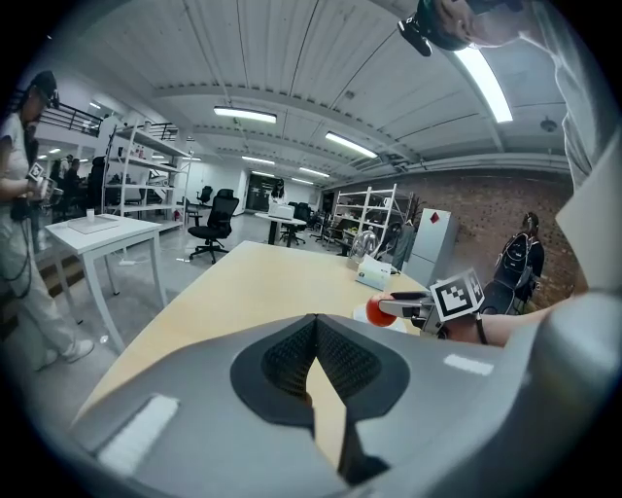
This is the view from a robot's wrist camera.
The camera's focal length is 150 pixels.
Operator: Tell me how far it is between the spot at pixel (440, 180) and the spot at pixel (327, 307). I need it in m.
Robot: 3.67m
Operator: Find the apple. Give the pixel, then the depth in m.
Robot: (379, 313), 0.30m
